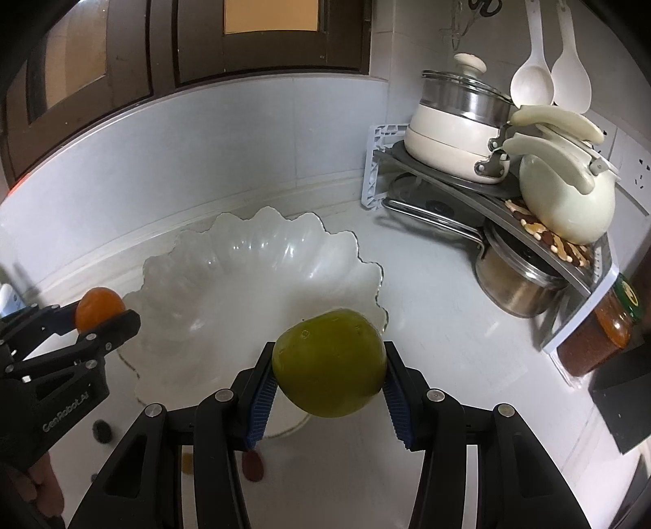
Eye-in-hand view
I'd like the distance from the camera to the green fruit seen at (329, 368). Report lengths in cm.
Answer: 8.7 centimetres
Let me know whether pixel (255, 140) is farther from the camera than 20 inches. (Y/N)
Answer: N
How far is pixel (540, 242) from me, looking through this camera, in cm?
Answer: 20.8 centimetres
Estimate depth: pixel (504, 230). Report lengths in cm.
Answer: 26.6 centimetres
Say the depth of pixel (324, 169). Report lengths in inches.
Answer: 16.8 inches
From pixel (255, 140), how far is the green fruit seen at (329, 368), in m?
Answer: 0.365 metres
